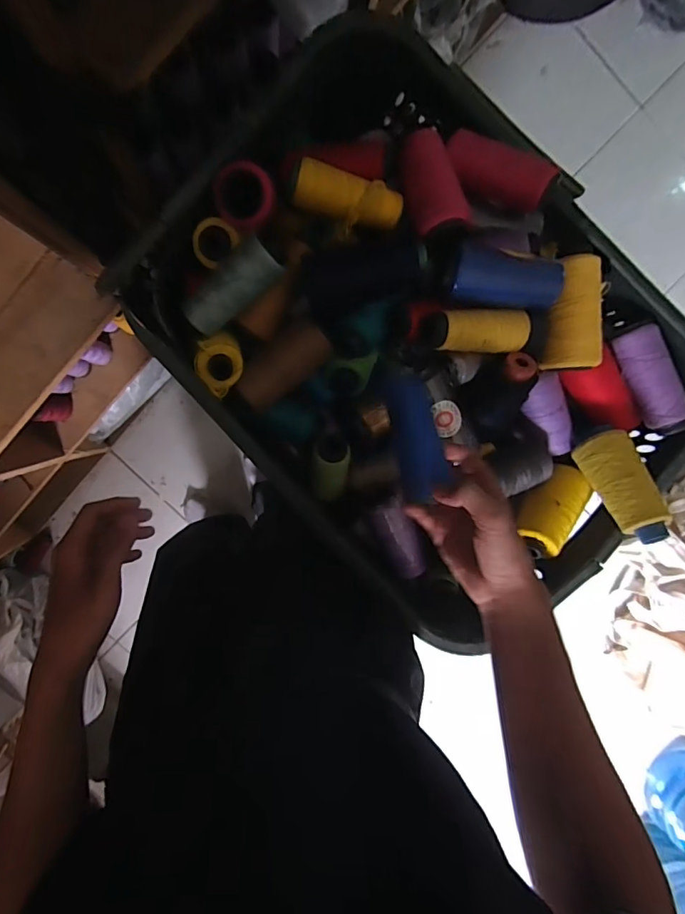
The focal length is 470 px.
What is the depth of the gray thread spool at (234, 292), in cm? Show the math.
Edges: (192, 327), (269, 250)
True size ~ 10.4 cm
Size in pixels = sqrt((269 - 192)**2 + (327 - 250)**2) = 109 px
Distance = focal length * true size / size in pixels = 470 * 10.4 / 109 = 44.8 cm
